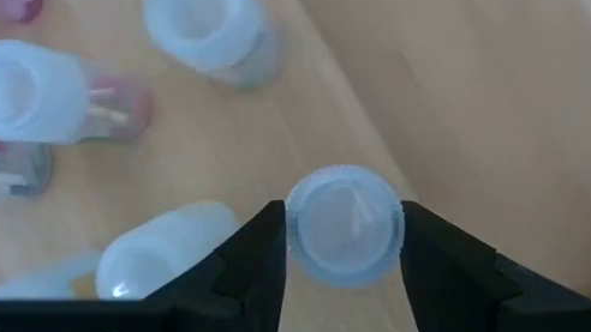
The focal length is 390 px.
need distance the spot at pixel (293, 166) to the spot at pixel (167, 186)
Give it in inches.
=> The distance is about 2 inches.
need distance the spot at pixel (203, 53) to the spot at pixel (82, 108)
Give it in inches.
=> The distance is about 2 inches.
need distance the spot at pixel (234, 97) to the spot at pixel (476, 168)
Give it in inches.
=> The distance is about 5 inches.
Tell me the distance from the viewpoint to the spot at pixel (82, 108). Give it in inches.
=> I'd say 5 inches.
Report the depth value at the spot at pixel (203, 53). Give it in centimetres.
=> I'd estimate 12 centimetres.
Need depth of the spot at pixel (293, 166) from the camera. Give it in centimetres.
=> Estimated at 17 centimetres.
